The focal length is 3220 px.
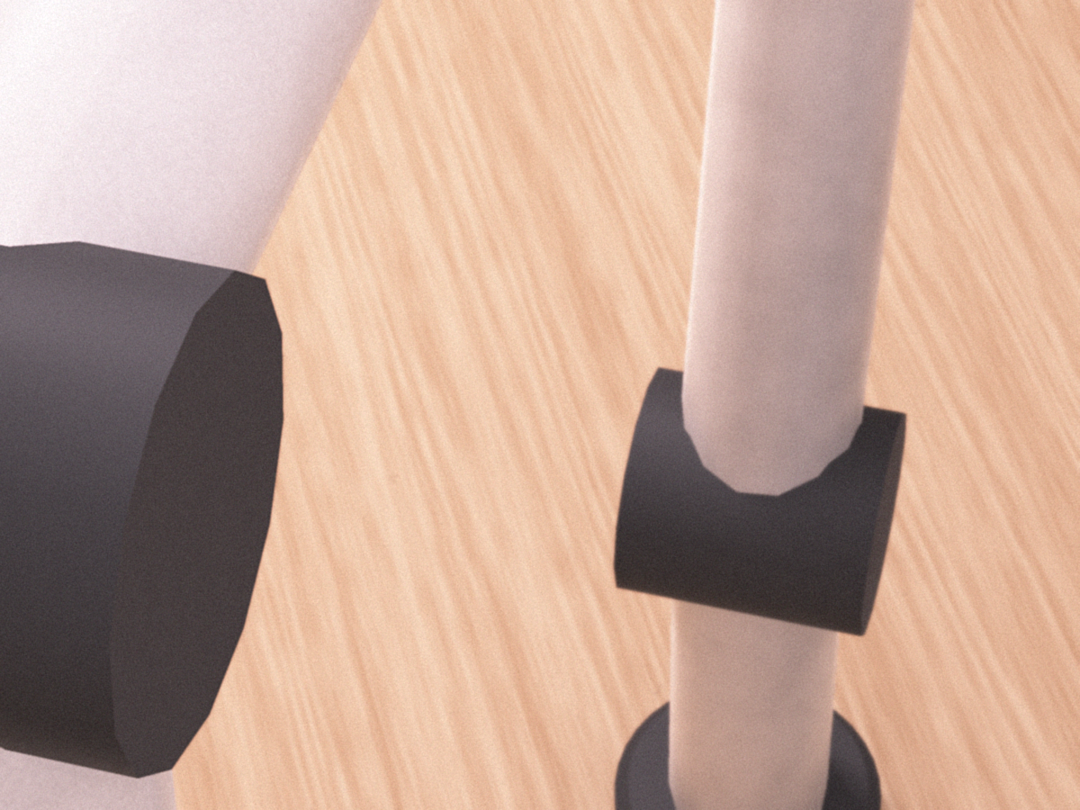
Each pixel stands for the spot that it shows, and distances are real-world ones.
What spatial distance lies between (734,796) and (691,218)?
0.921 ft

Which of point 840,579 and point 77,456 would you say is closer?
point 77,456

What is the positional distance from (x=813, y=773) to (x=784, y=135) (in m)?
0.23

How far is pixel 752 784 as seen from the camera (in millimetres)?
883

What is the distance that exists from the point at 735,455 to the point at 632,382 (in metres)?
0.28

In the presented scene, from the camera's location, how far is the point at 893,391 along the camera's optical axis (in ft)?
3.47

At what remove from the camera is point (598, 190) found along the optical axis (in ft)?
3.67

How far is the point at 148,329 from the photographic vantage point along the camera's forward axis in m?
0.34

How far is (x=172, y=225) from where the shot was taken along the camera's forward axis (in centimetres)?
36.7

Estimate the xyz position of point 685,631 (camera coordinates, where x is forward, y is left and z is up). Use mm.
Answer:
(846, -38, -59)

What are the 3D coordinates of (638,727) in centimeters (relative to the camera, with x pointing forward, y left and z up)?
(94.0, -2.9, -9.4)

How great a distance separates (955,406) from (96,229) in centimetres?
71.8

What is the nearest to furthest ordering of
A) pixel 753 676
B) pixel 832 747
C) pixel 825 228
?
pixel 825 228, pixel 753 676, pixel 832 747

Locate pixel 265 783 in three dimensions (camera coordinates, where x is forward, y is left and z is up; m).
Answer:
(0.968, 0.083, -0.114)

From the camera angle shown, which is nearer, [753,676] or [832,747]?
[753,676]

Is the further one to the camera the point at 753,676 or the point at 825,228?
the point at 753,676

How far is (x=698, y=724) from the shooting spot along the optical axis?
87.1cm

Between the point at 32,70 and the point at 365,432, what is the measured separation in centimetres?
68.7

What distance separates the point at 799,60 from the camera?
72.0 cm

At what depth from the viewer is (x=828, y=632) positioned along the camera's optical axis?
0.84m

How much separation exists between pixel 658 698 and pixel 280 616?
0.400 feet

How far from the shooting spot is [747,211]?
748mm

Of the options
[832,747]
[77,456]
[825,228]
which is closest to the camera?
[77,456]
